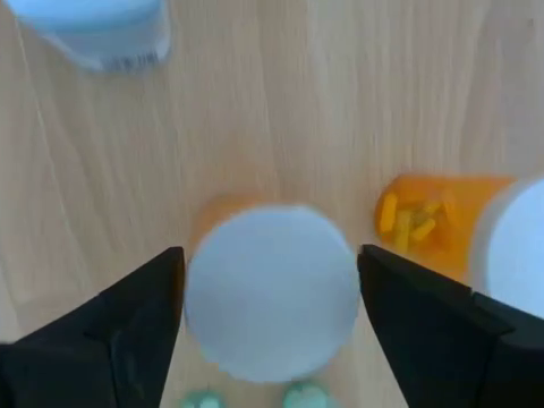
- If this photo were printed on clear film and viewed from the back, would the white-capped bottle near 109,33 be on the right or left of the white cap near 271,299? Format: JSON
- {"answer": "right"}
- Does nudging the white cap near 271,299 on its left side, as the camera sees it, move it closer or farther, relative to the white-capped bottle near 109,33? Format: JSON
- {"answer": "farther"}
- If fog creeps into the image from the bottom edge, which of the white cap near 271,299 or the white-capped bottle near 109,33 is swallowed first? Format: JSON
- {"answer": "the white cap"}
